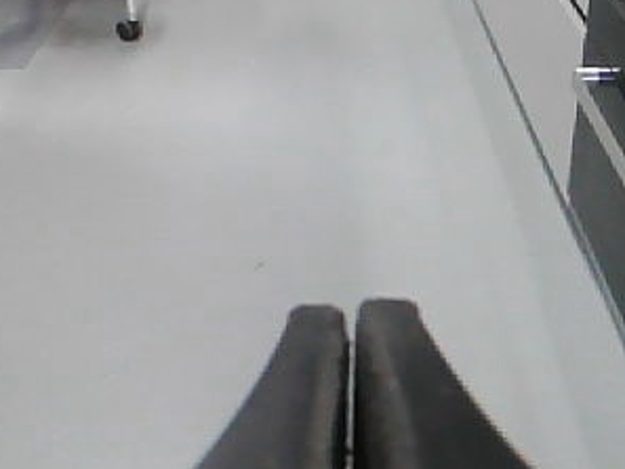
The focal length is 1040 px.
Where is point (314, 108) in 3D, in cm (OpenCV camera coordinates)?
(0.4, -27.2, 223.5)

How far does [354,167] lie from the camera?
79.28 inches

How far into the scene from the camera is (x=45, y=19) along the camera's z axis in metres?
2.683

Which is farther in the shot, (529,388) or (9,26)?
(9,26)

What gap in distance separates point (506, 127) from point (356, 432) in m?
2.085

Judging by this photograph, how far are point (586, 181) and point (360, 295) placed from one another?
0.394 metres

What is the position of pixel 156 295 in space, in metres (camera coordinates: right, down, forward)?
(-0.246, 0.095, 1.677)

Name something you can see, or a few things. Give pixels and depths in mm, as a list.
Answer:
- floor (226, 131): 2144 mm

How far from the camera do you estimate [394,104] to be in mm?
2239

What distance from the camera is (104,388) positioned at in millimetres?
1500

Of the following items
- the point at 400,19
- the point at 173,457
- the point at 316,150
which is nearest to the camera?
the point at 173,457

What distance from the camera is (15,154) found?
2079mm

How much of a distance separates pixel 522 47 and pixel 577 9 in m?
0.460

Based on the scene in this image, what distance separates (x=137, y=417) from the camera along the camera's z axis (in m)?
1.449

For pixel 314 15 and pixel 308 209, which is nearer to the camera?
pixel 308 209

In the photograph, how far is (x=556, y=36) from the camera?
1752 millimetres

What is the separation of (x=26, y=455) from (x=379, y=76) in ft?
4.164

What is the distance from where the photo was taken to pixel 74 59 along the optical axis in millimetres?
2466
